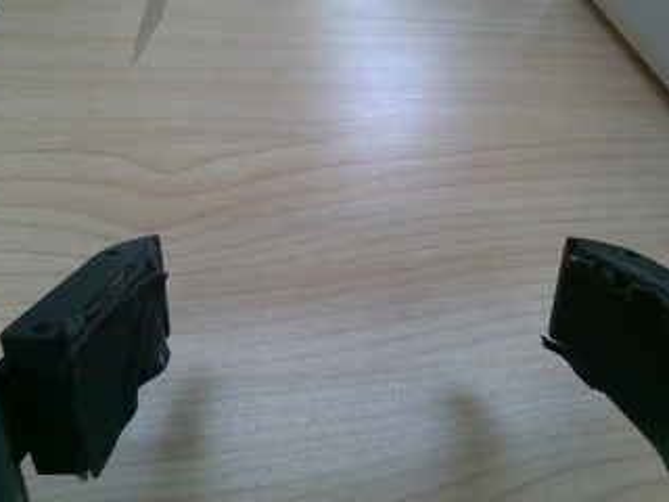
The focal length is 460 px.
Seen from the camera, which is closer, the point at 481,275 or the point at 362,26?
the point at 481,275

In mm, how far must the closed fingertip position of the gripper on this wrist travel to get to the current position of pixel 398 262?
28

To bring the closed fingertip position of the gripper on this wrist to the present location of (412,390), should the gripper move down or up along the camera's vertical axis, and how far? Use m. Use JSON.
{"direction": "down", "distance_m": 0.027}

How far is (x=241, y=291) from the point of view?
4.98 inches

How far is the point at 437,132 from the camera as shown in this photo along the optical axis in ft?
0.57

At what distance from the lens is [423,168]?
0.16 meters

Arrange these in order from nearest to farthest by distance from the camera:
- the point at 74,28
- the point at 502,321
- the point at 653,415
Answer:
the point at 653,415 < the point at 502,321 < the point at 74,28

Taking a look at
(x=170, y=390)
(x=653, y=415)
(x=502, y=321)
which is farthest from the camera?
(x=502, y=321)

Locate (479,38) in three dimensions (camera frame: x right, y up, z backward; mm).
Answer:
(70, 102, -220)

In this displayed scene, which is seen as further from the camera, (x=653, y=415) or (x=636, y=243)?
(x=636, y=243)

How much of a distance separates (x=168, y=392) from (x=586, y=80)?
0.697ft

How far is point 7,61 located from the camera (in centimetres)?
18.0

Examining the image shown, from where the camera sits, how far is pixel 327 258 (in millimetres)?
136

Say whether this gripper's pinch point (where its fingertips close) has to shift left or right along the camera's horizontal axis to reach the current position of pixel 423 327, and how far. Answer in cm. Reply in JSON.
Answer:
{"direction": "right", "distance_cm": 2.0}

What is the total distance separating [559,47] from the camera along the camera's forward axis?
0.728 feet

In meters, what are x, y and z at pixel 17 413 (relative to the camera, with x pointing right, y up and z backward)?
(-0.044, -0.023, -0.061)

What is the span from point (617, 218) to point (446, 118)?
0.231ft

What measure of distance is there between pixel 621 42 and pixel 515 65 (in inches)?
2.62

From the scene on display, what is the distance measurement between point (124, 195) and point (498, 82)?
15.9 centimetres

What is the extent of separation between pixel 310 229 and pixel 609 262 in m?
0.08

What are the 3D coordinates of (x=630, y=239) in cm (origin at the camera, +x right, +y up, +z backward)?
(9.6, 0.4, -15.2)

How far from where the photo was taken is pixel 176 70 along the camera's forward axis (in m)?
0.19

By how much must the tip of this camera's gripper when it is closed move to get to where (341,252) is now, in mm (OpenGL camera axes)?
(-2, 7, -24)

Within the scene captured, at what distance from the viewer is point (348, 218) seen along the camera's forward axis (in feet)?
0.48

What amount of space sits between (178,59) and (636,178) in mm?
186

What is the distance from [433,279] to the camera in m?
0.14

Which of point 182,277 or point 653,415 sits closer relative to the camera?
point 653,415
